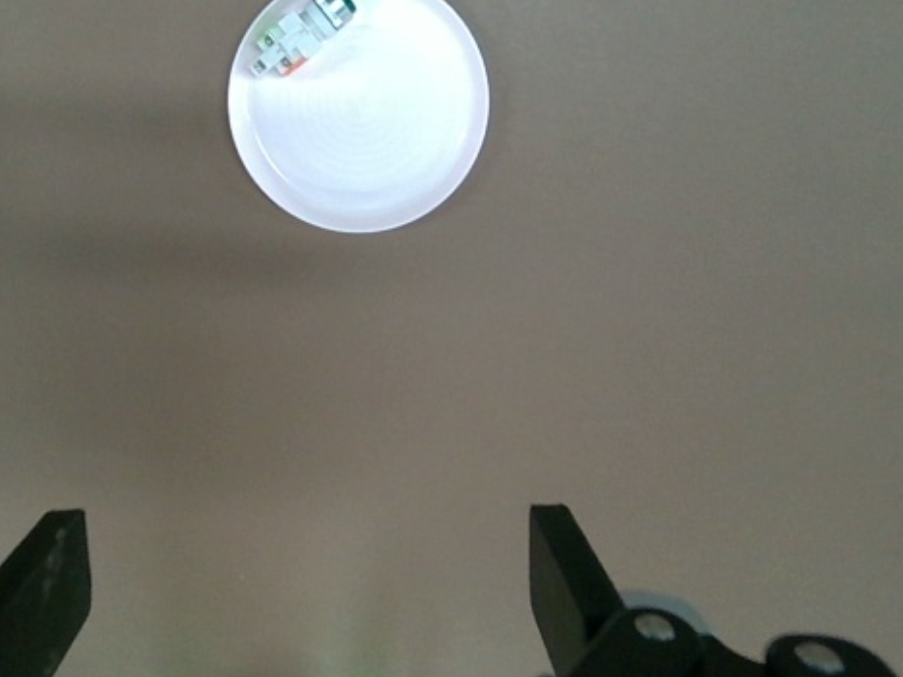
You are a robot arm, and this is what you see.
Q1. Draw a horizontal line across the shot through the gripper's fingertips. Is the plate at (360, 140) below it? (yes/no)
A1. No.

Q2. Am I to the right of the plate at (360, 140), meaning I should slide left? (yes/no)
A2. No

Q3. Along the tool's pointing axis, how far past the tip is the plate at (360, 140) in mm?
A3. To be level with the plate at (360, 140), the gripper must still advance 401 millimeters.

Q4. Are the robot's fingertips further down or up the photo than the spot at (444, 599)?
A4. In the photo, the robot's fingertips appear further up.

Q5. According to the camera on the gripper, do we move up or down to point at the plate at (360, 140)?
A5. In my own camera frame, to point at the plate at (360, 140) I have to go up.

